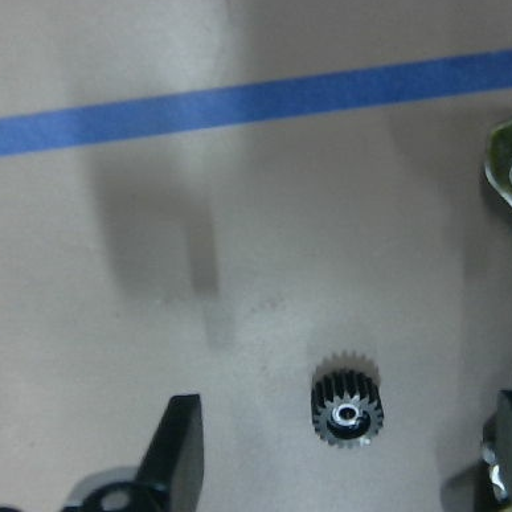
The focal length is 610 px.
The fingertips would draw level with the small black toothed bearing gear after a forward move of 2.4 cm.
